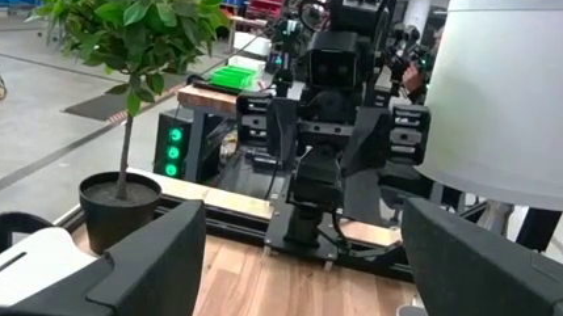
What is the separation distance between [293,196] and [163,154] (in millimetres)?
2017

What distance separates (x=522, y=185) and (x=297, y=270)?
15.41 inches

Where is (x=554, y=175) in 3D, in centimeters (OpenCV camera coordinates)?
(26.6, 1.6, 41.8)

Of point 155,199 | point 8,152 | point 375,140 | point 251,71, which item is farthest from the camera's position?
point 8,152

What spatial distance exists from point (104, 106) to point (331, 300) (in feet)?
13.704

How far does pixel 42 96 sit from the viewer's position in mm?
4226

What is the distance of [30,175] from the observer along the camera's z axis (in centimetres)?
271.0

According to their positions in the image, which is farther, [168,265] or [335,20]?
[335,20]

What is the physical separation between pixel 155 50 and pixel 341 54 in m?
0.258

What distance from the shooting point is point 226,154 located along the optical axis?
3.014m

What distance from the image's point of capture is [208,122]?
7.237ft

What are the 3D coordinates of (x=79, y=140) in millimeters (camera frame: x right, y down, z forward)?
(-1622, -138, 3359)

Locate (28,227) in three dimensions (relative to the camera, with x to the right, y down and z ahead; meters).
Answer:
(-0.375, 0.103, 0.619)

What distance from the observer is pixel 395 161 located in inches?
16.77

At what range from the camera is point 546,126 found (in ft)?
1.359

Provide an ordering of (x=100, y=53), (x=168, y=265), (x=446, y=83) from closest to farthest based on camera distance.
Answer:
(x=168, y=265), (x=446, y=83), (x=100, y=53)

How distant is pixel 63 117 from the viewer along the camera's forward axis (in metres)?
3.789

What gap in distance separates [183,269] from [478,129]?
0.433 metres

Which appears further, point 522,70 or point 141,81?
point 141,81

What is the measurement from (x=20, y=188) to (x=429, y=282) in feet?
9.587

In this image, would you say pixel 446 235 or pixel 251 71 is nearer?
pixel 446 235

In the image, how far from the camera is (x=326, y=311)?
24.89 inches

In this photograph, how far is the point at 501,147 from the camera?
0.435 meters
